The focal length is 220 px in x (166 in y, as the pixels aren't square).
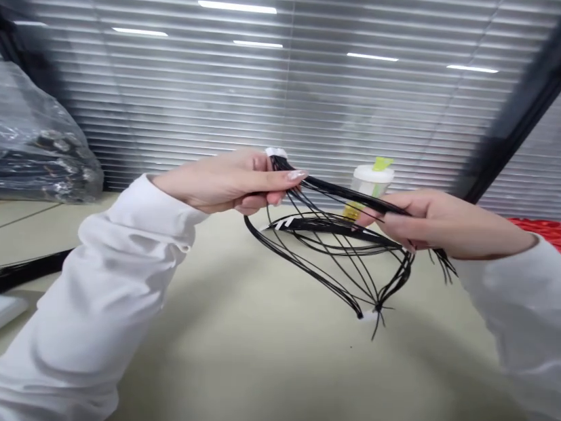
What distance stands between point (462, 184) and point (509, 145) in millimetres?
149

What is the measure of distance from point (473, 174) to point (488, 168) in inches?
1.37

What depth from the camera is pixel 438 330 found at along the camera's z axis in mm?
285

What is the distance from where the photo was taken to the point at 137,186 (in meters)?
0.171

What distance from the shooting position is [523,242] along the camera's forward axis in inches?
5.70

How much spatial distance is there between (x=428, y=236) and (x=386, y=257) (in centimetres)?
30.0

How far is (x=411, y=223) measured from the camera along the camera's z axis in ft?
0.493

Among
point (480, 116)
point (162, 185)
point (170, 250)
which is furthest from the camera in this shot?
point (480, 116)

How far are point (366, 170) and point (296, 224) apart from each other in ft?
0.735

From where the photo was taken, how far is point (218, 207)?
0.197 metres

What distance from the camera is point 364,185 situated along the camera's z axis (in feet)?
1.631

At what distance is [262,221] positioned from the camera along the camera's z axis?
50.8 cm

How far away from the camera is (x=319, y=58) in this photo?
43.3 centimetres

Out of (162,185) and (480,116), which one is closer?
(162,185)

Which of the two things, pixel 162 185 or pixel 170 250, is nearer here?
pixel 162 185

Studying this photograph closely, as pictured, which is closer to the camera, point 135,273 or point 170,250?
point 135,273

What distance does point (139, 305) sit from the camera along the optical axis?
187 millimetres

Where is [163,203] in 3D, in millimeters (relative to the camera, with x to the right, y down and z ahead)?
(-87, -8, 169)

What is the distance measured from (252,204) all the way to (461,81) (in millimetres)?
593

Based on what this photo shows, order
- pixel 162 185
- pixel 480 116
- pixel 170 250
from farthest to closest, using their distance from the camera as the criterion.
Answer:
pixel 480 116 > pixel 170 250 > pixel 162 185

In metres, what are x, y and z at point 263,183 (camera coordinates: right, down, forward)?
(-0.012, -0.028, 0.168)

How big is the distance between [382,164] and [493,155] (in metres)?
0.287

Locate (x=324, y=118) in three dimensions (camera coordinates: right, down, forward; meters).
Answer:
(0.103, -0.283, 0.499)
